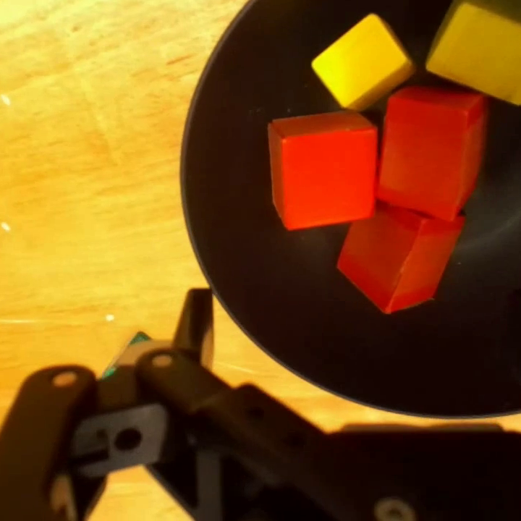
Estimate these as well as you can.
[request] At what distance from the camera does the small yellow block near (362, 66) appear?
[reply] 18.1 centimetres.
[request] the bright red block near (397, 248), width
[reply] 4.1 centimetres.
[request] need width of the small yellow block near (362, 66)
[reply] 2.7 centimetres.
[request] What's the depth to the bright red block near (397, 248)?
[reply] 20.1 centimetres.
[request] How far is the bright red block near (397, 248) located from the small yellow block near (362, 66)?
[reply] 6.7 centimetres.
